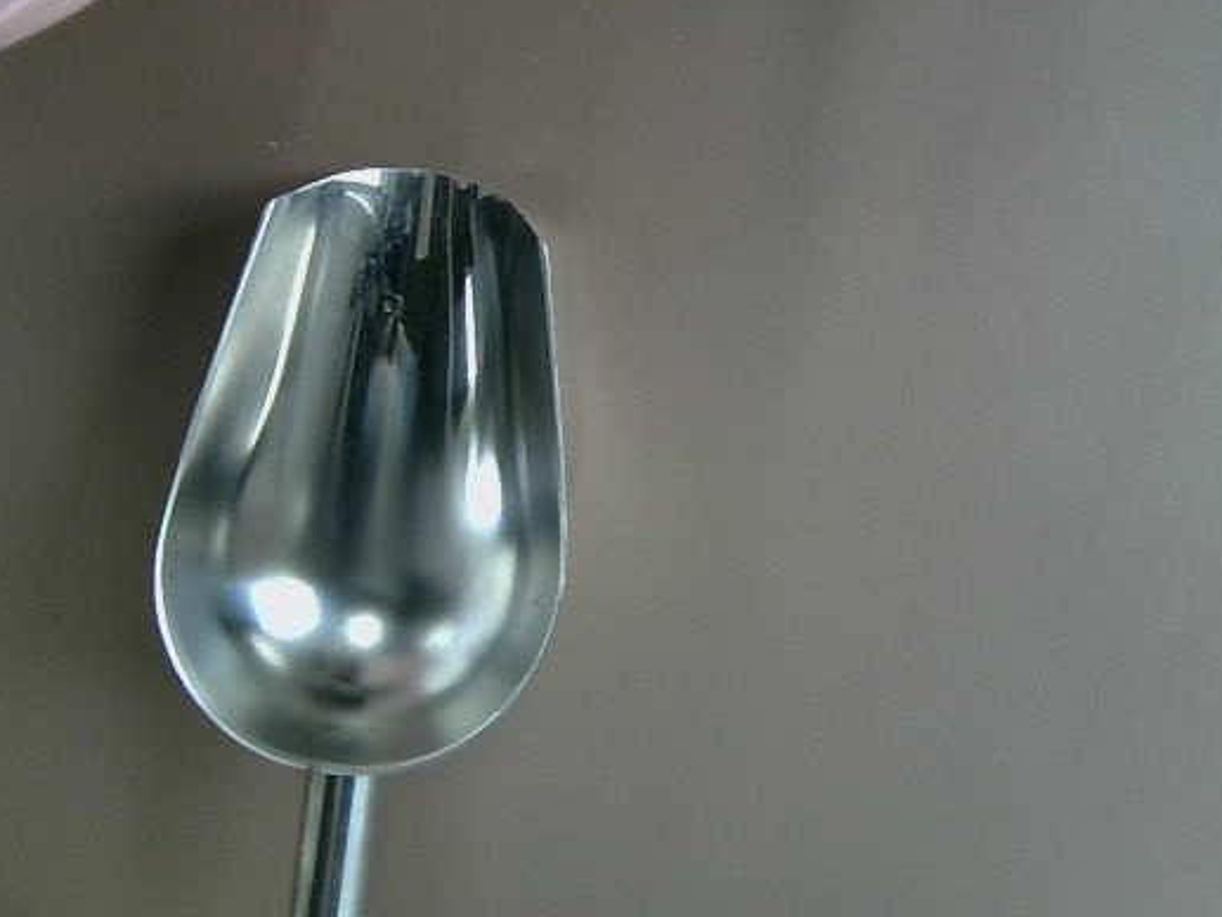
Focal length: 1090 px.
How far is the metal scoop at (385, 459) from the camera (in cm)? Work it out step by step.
Physical span ~ 14.9 cm
Edge pixels: (307, 774), (456, 180)
Span in pixels = sqrt((456 - 307)**2 + (774 - 180)**2) = 612 px
Depth = focal length * physical span / span in pixels = 1090 * 14.9 / 612 = 26.5 cm
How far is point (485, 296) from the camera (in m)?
0.277
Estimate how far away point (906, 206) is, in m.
0.297
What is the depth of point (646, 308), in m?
0.298
